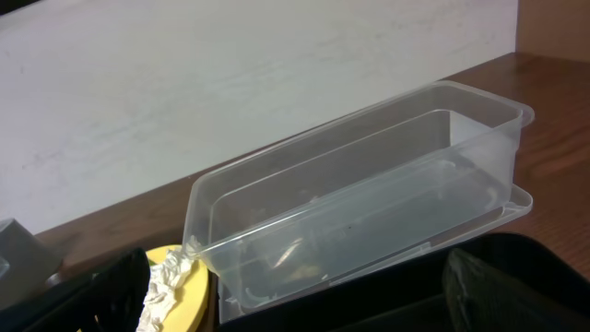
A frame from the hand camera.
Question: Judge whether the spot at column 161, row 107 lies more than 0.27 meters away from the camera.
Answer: Yes.

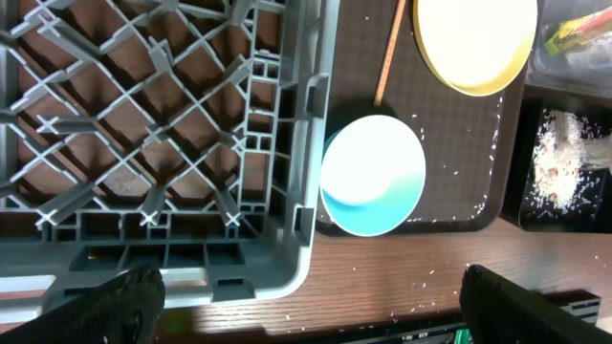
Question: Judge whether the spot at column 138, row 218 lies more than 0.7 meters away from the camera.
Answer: No.

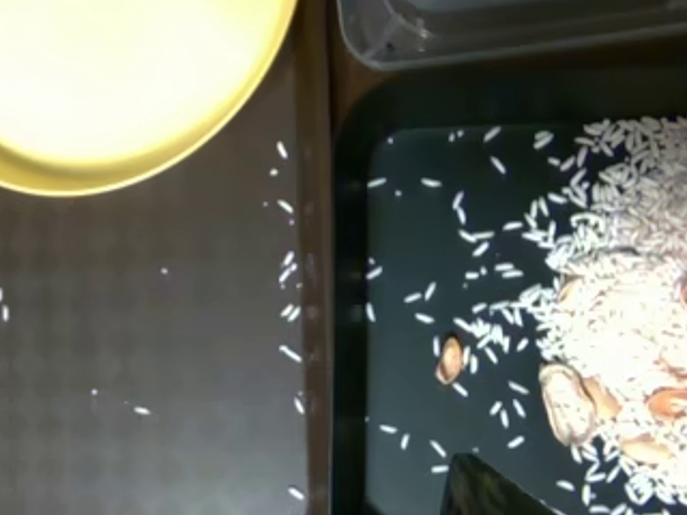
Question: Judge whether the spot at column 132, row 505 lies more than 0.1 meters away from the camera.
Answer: Yes.

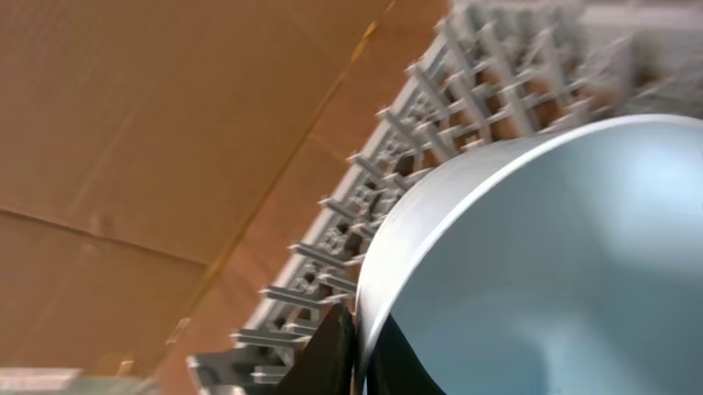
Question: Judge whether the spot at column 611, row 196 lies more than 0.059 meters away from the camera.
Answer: Yes.

